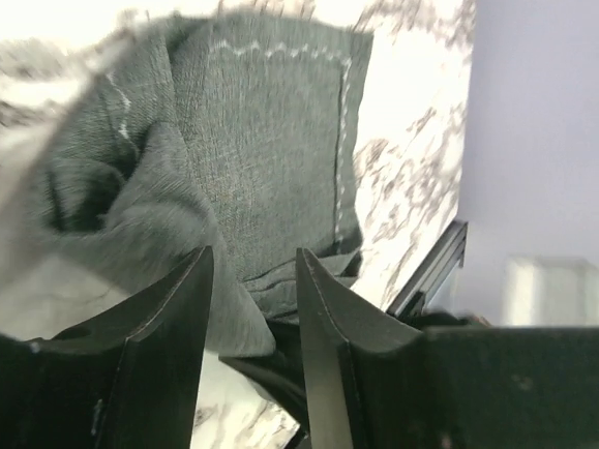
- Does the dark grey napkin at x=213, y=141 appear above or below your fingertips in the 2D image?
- In the 2D image, the dark grey napkin at x=213, y=141 is above the fingertips.
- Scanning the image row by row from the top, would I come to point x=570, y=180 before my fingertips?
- Yes.
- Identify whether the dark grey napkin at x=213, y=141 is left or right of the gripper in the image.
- Left for the dark grey napkin at x=213, y=141.
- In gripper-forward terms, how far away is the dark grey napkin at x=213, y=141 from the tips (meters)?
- 0.078 meters in the pointing direction.
